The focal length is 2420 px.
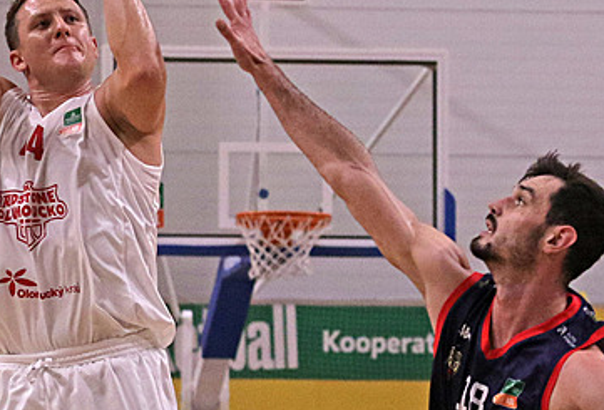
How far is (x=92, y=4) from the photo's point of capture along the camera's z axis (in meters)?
22.7

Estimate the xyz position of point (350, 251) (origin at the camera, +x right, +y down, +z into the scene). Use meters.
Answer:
(0.31, 0.30, 15.50)

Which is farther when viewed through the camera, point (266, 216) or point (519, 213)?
point (266, 216)

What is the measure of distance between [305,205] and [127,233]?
13.6 meters

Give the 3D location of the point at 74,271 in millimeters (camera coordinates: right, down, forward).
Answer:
(-664, 195, 7049)

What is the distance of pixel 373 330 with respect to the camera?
22.0m

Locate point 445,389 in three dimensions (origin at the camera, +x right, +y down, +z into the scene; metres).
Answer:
(0.44, 0.56, 7.44)

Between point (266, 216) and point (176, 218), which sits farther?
point (176, 218)

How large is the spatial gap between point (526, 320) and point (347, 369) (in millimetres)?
14475

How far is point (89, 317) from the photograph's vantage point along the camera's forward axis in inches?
276

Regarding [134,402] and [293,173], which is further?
[293,173]

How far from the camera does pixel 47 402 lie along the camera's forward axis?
6919mm

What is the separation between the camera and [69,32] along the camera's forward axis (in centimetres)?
757

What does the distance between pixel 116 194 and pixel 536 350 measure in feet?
4.38

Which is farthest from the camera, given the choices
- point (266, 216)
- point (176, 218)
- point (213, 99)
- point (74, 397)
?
point (213, 99)

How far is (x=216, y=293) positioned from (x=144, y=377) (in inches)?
346

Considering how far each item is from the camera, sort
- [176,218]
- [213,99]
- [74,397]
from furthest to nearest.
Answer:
1. [213,99]
2. [176,218]
3. [74,397]

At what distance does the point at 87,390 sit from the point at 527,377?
126 cm

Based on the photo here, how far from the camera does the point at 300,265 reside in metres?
14.6

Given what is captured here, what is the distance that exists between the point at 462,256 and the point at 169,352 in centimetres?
1414

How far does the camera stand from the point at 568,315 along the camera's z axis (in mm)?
7290

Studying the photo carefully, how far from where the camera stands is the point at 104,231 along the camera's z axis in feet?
23.4

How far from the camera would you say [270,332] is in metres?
21.7
